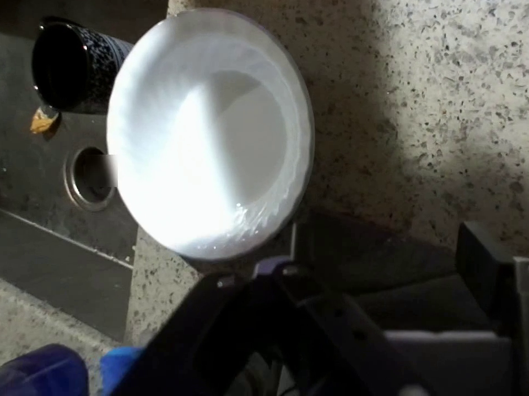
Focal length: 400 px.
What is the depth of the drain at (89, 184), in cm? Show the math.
True size ≈ 9.8 cm
Opposite edges: (81, 149), (96, 211)
Size in the image = √((96 − 81)² + (211 − 149)²) = 64 px
Depth = focal length × true size / size in the image = 400 × 9.8 / 64 = 61.3 cm
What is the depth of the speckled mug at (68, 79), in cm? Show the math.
True size ≈ 8.4 cm
Opposite edges: (58, 109), (88, 29)
Size in the image = √((88 − 58)² + (109 − 29)²) = 85 px
Depth = focal length × true size / size in the image = 400 × 8.4 / 85 = 39.5 cm
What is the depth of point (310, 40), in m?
0.294
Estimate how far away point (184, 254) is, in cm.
30.0
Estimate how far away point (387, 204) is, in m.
0.286
